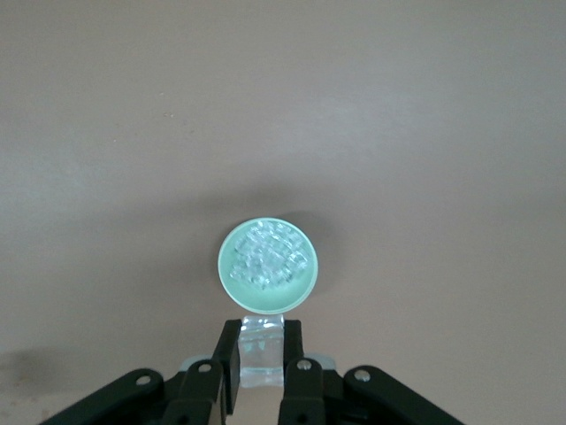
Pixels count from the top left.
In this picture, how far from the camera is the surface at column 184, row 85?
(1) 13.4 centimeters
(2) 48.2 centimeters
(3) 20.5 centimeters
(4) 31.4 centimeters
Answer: 2
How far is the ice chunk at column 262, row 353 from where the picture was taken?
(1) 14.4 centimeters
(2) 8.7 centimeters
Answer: 1
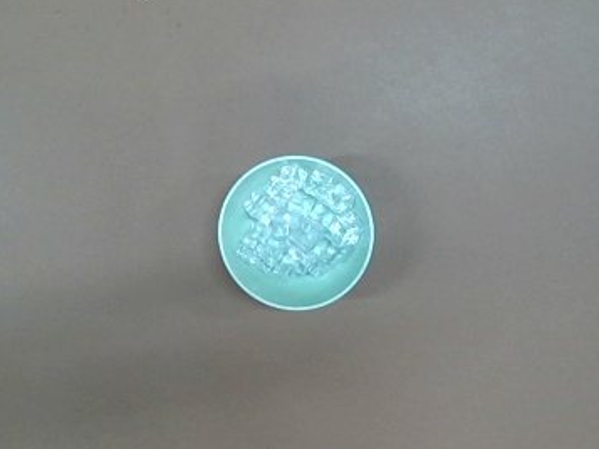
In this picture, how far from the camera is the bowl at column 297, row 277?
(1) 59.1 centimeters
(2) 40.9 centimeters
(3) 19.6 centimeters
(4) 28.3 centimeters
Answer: 1
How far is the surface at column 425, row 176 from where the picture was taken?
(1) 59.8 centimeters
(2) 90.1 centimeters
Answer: 1
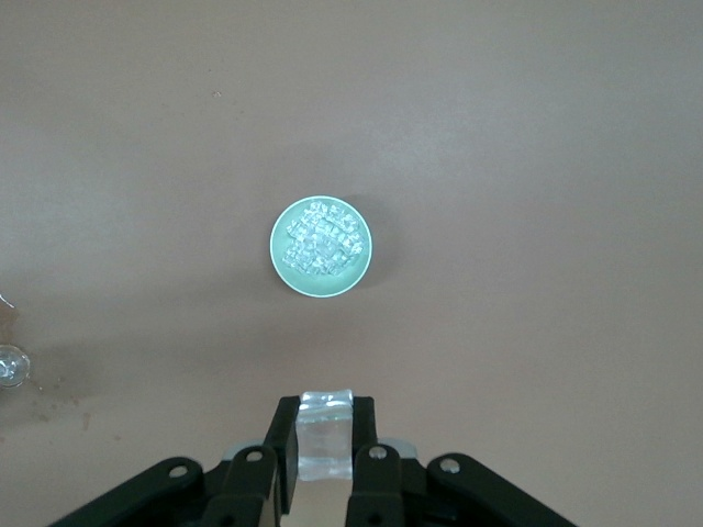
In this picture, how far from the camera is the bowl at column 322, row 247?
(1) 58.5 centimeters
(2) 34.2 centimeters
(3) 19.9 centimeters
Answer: 1
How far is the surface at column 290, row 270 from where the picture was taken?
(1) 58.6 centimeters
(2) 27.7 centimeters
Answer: 1
